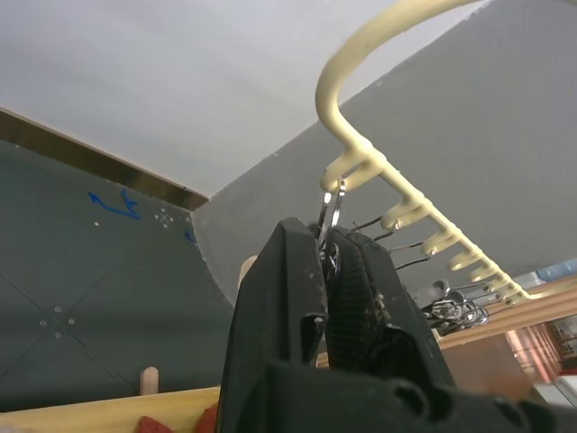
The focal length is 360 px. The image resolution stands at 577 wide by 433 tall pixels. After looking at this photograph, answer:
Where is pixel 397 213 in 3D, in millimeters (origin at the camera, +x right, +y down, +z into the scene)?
(44, -2, 148)

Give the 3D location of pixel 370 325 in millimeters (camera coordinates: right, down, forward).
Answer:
(14, 20, 65)

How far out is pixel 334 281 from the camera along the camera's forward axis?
3.23 inches

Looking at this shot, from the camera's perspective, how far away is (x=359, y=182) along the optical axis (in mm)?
110

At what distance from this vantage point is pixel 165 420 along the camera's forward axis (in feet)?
1.063

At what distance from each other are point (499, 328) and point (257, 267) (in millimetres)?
528

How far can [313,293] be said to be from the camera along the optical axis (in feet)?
0.212

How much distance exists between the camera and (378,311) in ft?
0.211

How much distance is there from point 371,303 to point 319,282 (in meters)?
0.010

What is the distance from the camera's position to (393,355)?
0.064 metres

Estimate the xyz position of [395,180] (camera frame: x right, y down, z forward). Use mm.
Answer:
(33, -11, 112)

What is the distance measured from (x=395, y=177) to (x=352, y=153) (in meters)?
0.020

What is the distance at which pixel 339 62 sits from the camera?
3.28 inches

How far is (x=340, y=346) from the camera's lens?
73 mm

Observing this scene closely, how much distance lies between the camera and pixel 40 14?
634 millimetres
